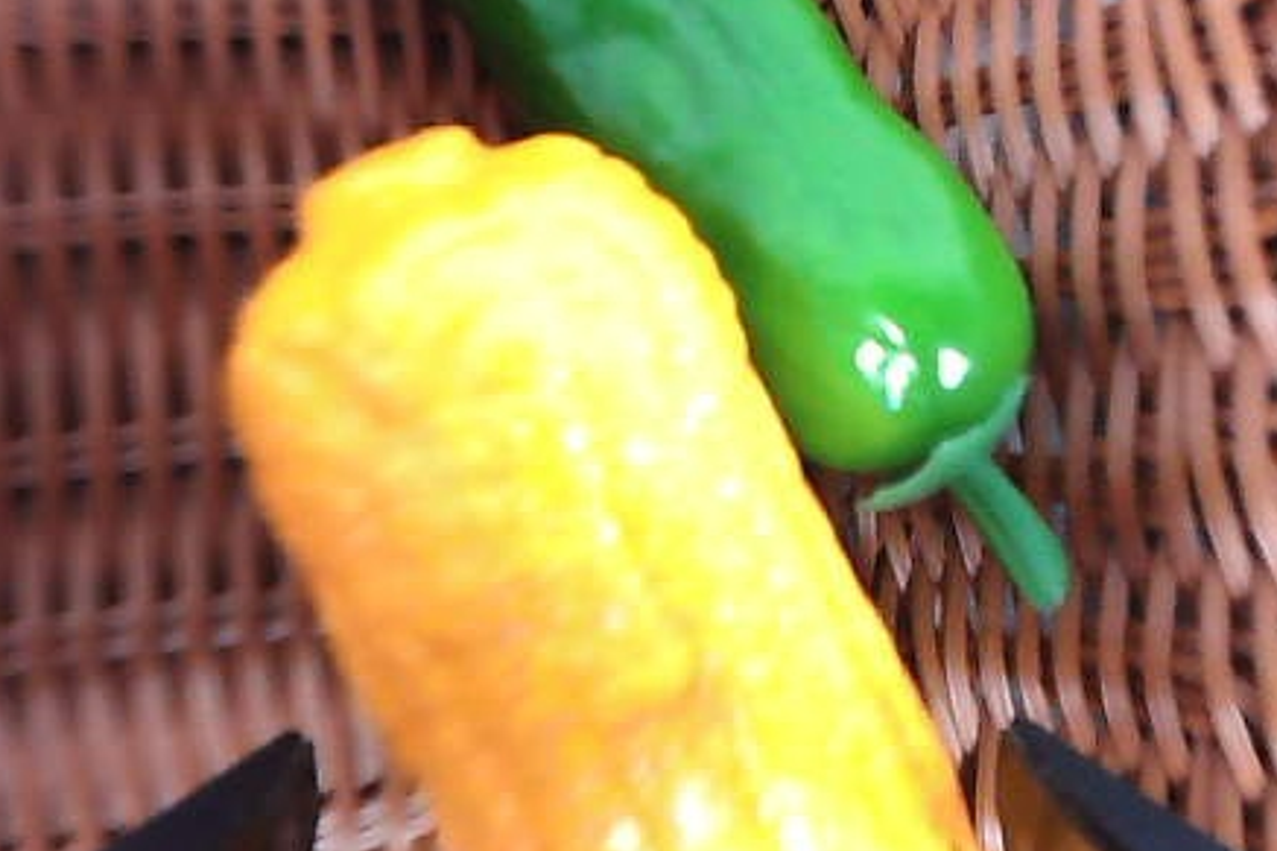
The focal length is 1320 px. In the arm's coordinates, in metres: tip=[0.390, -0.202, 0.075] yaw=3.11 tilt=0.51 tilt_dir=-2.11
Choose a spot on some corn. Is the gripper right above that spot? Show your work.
Corn: at (615, 706)
Where the gripper would land: (672, 762)
Error right in the image ≈ -0.008 m
Error up in the image ≈ 0.007 m
Image right, in the arm's axes = (cos(yaw), sin(yaw)) = (cos(3.11), sin(3.11)) = (-1.000, 0.032)
Image up, in the arm's axes = (-sin(yaw), cos(yaw)) = (-0.032, -1.000)
Move = error right × image right + error up × image up = -0.008 × (-1.000, 0.032) + 0.007 × (-0.032, -1.000) = (0.008, -0.007) m
Target = tip + move = (0.390, -0.202) + (0.008, -0.007) = (0.398, -0.209) m
Distance to move = √(0.008² + (-0.007)²) = 0.011 m
Lined up (within 0.02 m)? 0.011 < 0.02, so yes
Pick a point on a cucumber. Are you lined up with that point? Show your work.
Cucumber: at (699, 62)
Where the gripper would land: (672, 762)
Error right in the image ≈ 0.005 m
Error up in the image ≈ 0.070 m
Image right, in the arm's axes = (cos(yaw), sin(yaw)) = (cos(3.11), sin(3.11)) = (-1.000, 0.032)
Image up, in the arm's axes = (-sin(yaw), cos(yaw)) = (-0.032, -1.000)
Move = error right × image right + error up × image up = 0.005 × (-1.000, 0.032) + 0.070 × (-0.032, -1.000) = (-0.007, -0.070) m
Target = tip + move = (0.390, -0.202) + (-0.007, -0.070) = (0.383, -0.272) m
Distance to move = √((-0.007)² + (-0.070)²) = 0.070 m
Lined up (within 0.02 m)? 0.070 ≥ 0.02, so no
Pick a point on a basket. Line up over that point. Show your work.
Basket: at (86, 323)
Where the gripper would land: (672, 762)
Error right in the image ≈ -0.057 m
Error up in the image ≈ 0.046 m
Image right, in the arm's axes = (cos(yaw), sin(yaw)) = (cos(3.11), sin(3.11)) = (-1.000, 0.032)
Image up, in the arm's axes = (-sin(yaw), cos(yaw)) = (-0.032, -1.000)
Move = error right × image right + error up × image up = -0.057 × (-1.000, 0.032) + 0.046 × (-0.032, -1.000) = (0.056, -0.048) m
Target = tip + move = (0.390, -0.202) + (0.056, -0.048) = (0.446, -0.250) m
Distance to move = √(0.056² + (-0.048)²) = 0.074 m
Lined up before moving (within 0.02 m)? 0.074 ≥ 0.02, so no
